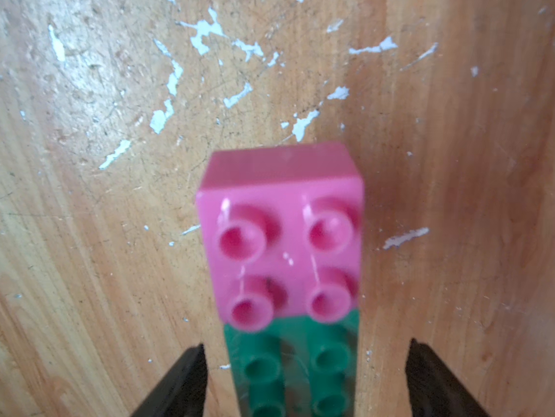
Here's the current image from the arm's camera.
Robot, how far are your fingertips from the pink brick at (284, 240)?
1.9 in in a straight line.
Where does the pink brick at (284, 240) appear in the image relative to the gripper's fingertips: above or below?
The pink brick at (284, 240) appears above the gripper's fingertips in the image.
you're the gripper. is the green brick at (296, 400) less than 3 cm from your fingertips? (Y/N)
Y
